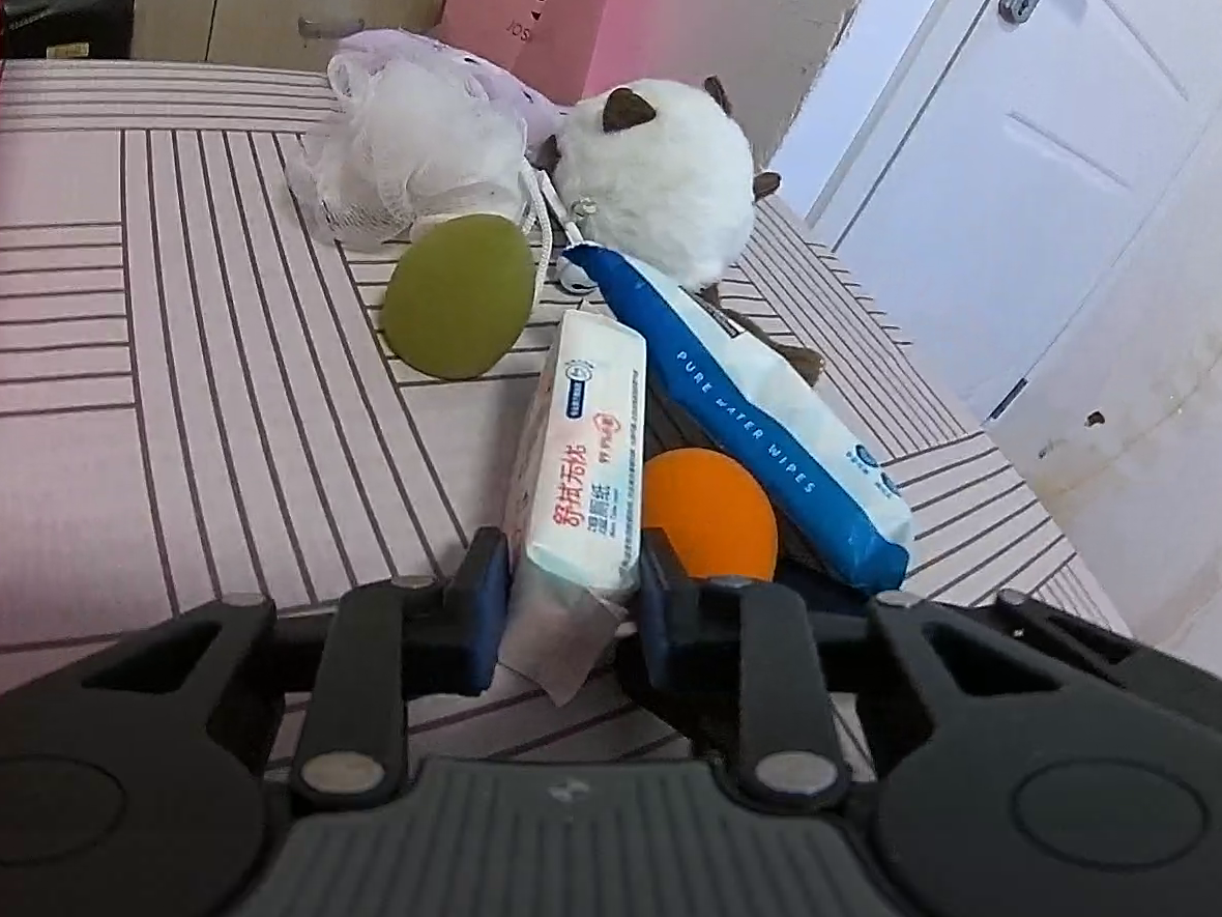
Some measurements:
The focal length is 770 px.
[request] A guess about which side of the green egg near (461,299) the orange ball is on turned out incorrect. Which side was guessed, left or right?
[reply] left
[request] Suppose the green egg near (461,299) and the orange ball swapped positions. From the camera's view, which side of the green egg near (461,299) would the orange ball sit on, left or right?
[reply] left
